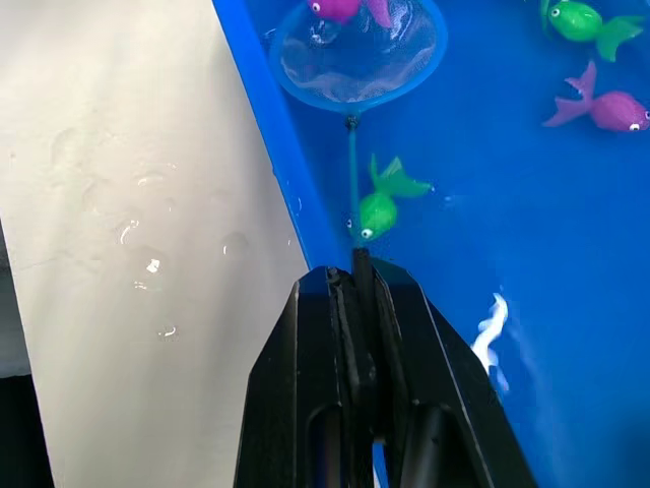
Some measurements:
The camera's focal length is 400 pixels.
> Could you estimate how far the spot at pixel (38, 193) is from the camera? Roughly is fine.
22 centimeters.
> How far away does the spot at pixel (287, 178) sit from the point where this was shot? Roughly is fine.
13 centimeters.
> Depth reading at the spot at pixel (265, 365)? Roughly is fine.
6 centimeters.
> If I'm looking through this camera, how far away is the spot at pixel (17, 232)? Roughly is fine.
21 centimeters.
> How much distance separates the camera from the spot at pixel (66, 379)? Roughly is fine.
18 centimeters.
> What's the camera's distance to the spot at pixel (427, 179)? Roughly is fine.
17 centimeters.
